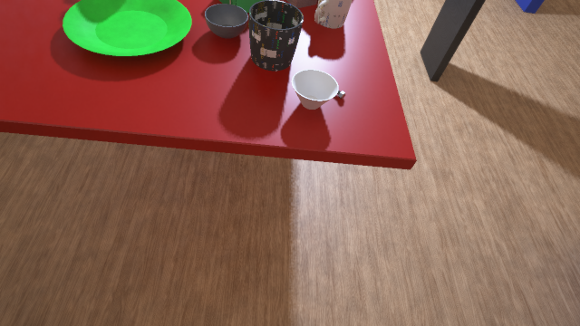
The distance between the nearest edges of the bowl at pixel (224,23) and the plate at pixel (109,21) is 0.03 meters.
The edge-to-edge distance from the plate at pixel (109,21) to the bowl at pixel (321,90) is 0.23 meters.
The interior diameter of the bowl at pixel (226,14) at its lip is 0.08 meters.
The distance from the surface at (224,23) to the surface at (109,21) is 0.23 meters.
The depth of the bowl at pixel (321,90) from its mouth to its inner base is 0.04 meters.
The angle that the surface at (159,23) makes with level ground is 1 deg.
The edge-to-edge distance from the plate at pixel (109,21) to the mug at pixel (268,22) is 0.12 meters.
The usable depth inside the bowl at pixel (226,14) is 0.04 meters.
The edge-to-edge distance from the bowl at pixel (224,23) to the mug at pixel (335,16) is 0.14 meters.
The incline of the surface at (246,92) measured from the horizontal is 0 deg.
